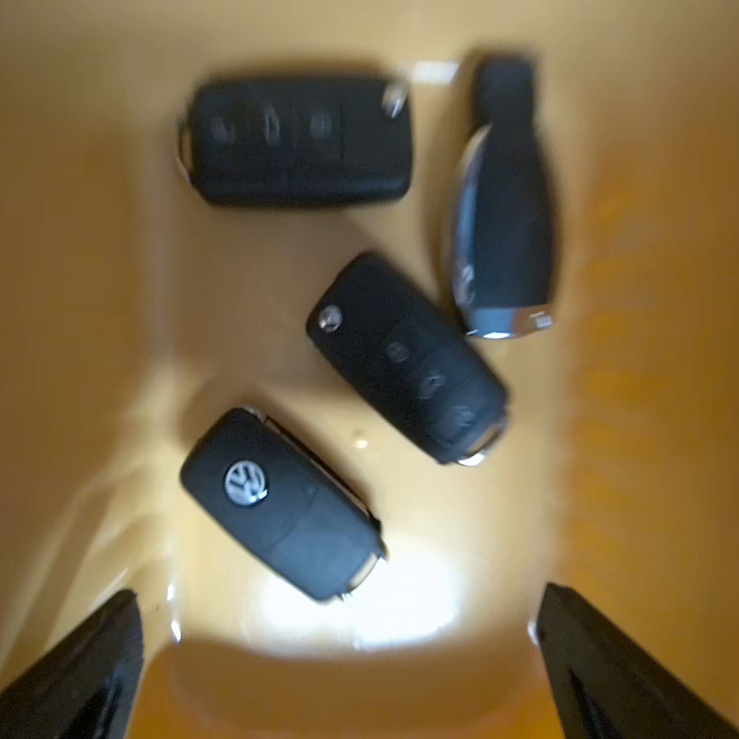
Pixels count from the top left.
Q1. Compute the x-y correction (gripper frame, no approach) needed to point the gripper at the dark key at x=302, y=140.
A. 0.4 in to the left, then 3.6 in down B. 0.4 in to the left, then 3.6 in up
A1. B.

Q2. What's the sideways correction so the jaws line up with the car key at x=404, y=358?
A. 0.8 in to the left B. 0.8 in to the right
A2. B.

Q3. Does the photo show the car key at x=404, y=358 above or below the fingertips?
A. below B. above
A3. B.

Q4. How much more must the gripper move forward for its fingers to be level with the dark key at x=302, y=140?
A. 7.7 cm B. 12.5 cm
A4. A.

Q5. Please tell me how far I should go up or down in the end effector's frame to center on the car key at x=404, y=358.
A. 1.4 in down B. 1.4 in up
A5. B.

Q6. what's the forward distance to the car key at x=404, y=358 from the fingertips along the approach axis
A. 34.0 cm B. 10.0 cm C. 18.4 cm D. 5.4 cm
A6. D.

